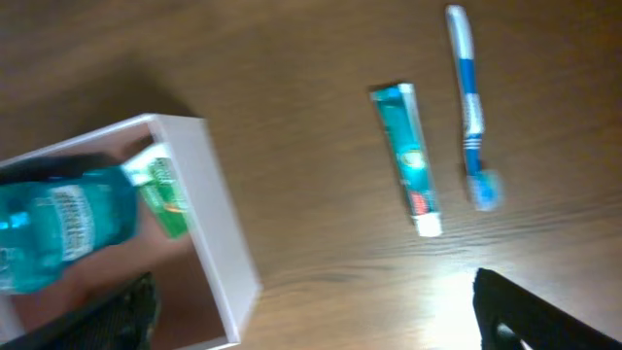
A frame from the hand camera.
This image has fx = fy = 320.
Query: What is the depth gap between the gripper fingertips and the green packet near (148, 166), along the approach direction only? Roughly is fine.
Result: Estimated 20 centimeters.
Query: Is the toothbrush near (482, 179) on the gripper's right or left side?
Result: Looks like right.
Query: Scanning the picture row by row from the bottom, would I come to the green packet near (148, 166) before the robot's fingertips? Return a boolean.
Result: False.
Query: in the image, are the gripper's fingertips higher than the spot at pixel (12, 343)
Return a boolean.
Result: True.
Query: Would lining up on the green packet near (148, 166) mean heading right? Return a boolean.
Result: False
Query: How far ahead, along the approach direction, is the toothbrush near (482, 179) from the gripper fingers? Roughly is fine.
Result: Approximately 20 centimeters.
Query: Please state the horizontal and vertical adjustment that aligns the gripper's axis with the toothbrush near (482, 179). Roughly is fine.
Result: You'd move 16 centimeters right and 6 centimeters down.
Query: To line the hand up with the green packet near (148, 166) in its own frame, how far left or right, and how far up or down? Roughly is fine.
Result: Go 15 centimeters left and 5 centimeters down.
